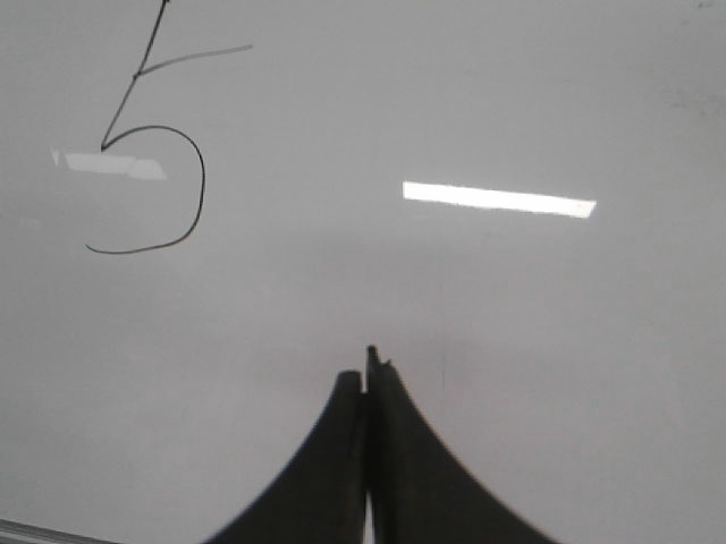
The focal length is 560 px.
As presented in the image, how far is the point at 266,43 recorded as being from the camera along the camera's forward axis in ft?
1.189

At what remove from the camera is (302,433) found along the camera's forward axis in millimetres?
369

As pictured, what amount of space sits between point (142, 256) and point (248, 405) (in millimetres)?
123

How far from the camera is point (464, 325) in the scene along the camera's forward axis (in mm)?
348

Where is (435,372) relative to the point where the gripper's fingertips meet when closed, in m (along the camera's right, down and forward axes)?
(0.045, 0.040, 0.236)

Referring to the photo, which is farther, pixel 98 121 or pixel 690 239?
pixel 98 121

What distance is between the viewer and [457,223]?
34.7 cm

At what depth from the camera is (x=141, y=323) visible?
1.254 feet

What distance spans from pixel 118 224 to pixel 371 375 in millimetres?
320

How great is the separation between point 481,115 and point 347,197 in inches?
3.81

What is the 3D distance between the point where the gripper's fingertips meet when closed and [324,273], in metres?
0.247

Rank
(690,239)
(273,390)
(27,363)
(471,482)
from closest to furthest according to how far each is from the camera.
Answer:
(471,482) < (690,239) < (273,390) < (27,363)

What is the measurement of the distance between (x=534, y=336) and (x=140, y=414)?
0.879 ft

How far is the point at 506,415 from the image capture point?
346 millimetres

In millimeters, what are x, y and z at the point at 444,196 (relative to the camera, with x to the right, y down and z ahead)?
(53, -39, 348)

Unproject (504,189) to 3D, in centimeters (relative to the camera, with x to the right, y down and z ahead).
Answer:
(8.9, -4.2, 34.3)

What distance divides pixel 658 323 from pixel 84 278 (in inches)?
14.56

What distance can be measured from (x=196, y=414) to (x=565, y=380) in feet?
0.788

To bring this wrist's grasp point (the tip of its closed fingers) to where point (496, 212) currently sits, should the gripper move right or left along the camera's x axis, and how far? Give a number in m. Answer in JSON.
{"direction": "right", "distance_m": 0.081}

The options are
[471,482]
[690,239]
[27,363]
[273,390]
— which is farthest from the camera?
[27,363]

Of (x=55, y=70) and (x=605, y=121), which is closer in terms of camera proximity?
(x=605, y=121)

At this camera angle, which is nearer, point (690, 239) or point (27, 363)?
point (690, 239)

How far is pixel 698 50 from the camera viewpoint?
1.067 feet

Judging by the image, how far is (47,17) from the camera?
0.384 meters

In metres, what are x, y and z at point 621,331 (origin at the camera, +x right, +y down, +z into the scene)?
(0.155, 0.043, 0.334)

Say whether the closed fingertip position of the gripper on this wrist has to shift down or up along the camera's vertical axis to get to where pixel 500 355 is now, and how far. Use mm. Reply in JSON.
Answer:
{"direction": "down", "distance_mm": 28}

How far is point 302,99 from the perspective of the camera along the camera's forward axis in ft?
1.181
